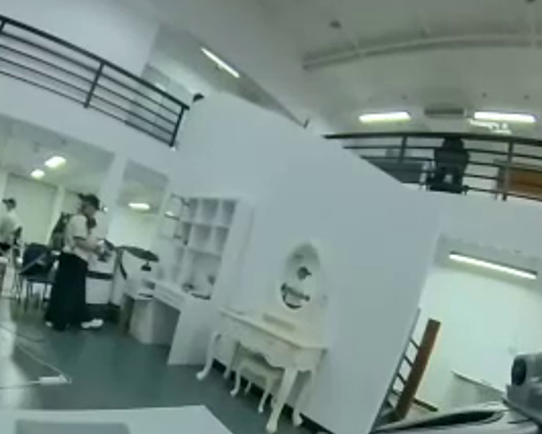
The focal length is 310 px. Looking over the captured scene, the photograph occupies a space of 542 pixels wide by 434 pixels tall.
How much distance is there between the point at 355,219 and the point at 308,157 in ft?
2.76

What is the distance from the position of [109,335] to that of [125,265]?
3.173ft

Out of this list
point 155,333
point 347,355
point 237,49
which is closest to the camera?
point 347,355

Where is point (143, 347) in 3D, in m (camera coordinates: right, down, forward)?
(-1.400, 1.397, 2.986)

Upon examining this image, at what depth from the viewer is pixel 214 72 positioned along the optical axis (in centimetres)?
622.8

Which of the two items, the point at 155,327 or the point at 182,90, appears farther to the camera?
the point at 182,90

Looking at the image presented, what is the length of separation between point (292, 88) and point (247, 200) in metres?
4.36

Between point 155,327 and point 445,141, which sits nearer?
point 155,327

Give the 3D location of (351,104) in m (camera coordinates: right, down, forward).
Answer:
(1.904, -2.682, 7.554)

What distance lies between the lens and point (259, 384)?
99.14 inches

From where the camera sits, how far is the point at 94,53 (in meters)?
4.14

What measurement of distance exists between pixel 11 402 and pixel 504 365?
5.24 m

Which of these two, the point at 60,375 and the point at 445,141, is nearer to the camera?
the point at 60,375

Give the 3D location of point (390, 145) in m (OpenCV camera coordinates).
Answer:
(1.755, -1.095, 4.697)

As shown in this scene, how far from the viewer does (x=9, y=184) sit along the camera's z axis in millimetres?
5868

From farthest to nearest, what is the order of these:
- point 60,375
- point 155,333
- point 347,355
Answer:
1. point 155,333
2. point 347,355
3. point 60,375

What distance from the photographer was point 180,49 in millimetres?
5613

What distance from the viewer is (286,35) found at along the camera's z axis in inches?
239.74

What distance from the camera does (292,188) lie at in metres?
3.24

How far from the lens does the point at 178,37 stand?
5.33 metres

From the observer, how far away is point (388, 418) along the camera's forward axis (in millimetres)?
3017

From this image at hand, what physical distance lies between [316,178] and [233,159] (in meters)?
1.19

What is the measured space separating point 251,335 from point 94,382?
53.99 inches
